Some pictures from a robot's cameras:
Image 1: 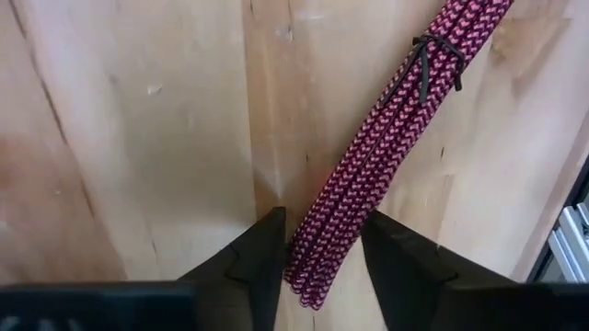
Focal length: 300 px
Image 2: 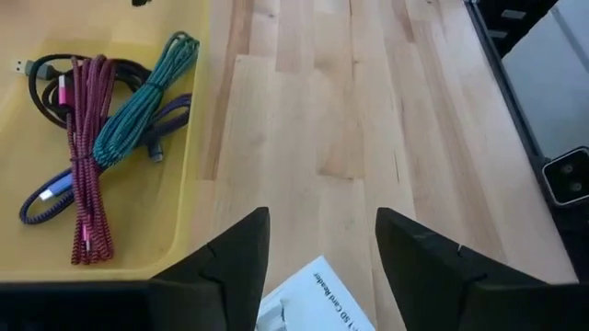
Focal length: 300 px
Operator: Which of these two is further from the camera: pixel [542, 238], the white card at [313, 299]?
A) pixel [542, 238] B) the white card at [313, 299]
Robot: A)
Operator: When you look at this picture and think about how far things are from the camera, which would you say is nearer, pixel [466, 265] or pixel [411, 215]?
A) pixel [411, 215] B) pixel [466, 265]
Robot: B)
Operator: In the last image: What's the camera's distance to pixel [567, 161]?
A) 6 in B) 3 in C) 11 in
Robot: C)
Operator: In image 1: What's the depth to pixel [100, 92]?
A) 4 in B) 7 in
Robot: A)
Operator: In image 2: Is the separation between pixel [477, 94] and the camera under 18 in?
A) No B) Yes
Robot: B)
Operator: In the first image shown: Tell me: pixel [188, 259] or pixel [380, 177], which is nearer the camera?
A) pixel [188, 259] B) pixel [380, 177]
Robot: B)
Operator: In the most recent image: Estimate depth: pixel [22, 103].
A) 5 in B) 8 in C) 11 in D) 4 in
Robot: C)
